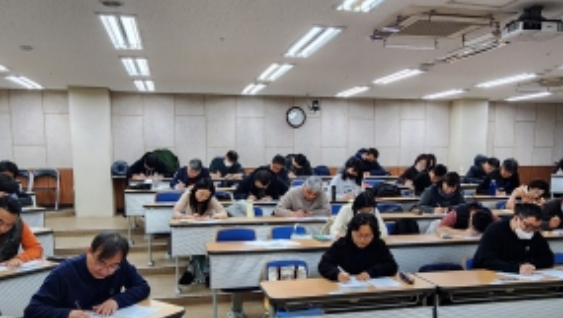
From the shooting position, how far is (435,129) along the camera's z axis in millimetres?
15048

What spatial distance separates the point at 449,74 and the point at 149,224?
6.34 metres

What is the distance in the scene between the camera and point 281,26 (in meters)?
5.83

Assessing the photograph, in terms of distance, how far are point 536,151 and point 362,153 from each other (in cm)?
765

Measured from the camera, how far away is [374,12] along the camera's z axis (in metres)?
5.20

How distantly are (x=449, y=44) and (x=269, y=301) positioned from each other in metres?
4.88

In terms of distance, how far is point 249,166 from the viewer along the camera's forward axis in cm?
1356

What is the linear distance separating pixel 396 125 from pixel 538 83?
14.5 feet

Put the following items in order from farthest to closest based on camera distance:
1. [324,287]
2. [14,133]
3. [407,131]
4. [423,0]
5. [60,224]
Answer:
[407,131] > [14,133] > [60,224] > [423,0] > [324,287]

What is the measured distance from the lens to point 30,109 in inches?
489

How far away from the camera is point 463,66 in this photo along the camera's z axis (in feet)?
27.9

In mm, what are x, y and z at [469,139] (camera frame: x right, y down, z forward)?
(5742, -518, 14672)

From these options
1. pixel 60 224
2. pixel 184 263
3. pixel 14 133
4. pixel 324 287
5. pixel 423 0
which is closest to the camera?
pixel 324 287

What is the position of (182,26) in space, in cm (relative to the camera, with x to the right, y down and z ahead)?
(-117, -153, 590)

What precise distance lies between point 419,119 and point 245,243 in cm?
1126

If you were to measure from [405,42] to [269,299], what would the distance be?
4.41 meters

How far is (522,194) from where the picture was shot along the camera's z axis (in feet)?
21.8

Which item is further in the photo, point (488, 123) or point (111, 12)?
point (488, 123)

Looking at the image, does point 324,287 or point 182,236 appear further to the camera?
point 182,236

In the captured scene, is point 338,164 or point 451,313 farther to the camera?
point 338,164

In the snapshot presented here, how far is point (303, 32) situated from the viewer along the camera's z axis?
20.1 ft

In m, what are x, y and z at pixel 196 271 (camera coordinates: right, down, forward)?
(-1.09, 1.46, 5.92)

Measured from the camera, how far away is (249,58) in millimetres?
7810
